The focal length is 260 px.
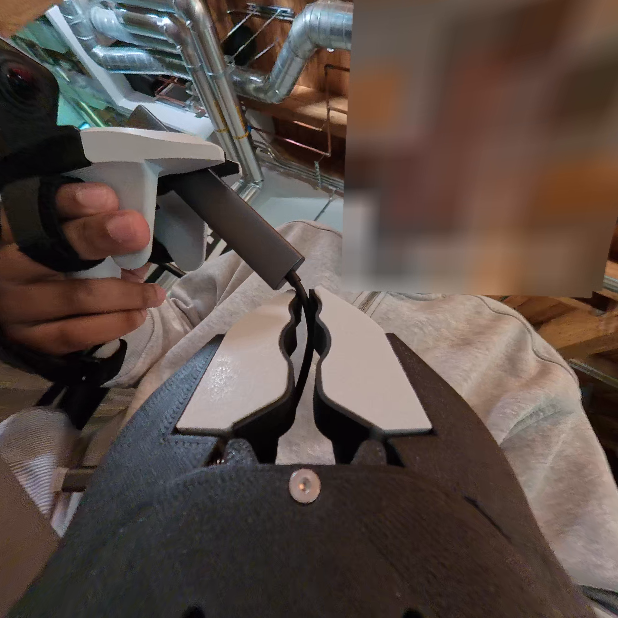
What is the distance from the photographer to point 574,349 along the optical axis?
9.230ft

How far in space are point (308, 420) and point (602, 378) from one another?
4473 millimetres

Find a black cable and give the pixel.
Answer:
(310, 347)

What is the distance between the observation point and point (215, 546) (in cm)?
4.3

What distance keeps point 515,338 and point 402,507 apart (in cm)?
28.0

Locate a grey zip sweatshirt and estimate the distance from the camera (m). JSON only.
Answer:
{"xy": [435, 351], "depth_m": 0.250}

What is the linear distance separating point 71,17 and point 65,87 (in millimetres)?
1580

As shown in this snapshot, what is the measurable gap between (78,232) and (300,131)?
3791 millimetres

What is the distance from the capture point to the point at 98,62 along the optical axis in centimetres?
284.1

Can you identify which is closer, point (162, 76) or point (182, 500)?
point (182, 500)

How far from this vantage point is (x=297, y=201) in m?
3.204

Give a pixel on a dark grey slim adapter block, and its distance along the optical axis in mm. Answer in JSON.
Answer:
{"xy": [240, 230], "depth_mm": 127}

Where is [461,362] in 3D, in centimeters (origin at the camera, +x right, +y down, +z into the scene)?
(14.0, 5.0, 23.8)

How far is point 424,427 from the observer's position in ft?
0.210

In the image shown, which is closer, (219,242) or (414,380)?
(414,380)

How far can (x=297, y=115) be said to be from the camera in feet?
8.862

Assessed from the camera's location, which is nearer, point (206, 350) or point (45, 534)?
point (206, 350)

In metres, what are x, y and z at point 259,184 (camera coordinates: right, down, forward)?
(-0.591, -1.487, 3.099)

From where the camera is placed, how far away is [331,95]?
107.62 inches

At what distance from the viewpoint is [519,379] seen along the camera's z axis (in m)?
0.234
